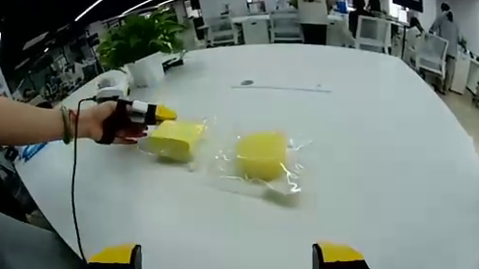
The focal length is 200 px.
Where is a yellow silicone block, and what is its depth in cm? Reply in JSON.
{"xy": [262, 150], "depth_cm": 30.1}
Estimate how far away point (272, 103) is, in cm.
47.6
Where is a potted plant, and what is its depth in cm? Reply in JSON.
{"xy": [133, 45], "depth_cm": 61.3}
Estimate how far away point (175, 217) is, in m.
0.285
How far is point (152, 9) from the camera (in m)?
4.381
